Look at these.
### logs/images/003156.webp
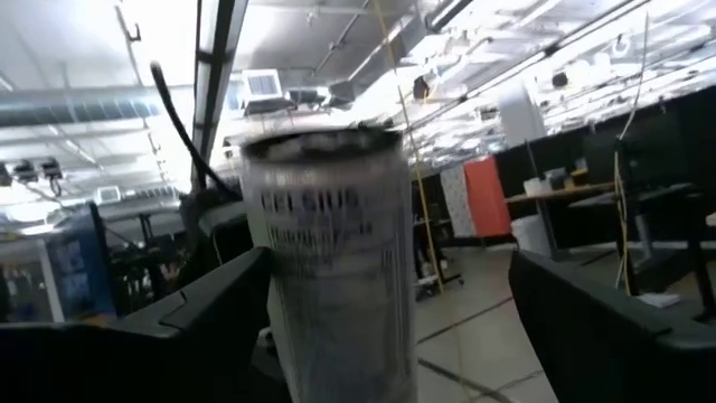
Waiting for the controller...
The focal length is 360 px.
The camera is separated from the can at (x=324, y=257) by 12.3 centimetres.
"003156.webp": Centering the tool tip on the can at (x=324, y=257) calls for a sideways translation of 2.3 centimetres left.
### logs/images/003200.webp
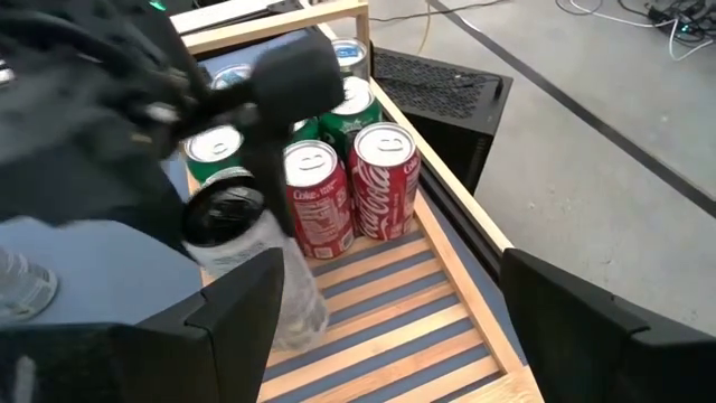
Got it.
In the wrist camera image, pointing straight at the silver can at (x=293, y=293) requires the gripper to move down.
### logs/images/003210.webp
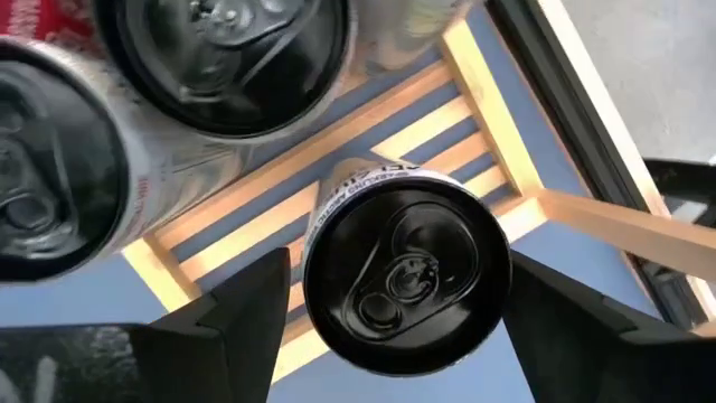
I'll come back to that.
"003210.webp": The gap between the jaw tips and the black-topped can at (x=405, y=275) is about 1.7 centimetres.
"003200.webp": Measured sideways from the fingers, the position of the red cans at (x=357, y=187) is 1.5 centimetres left.
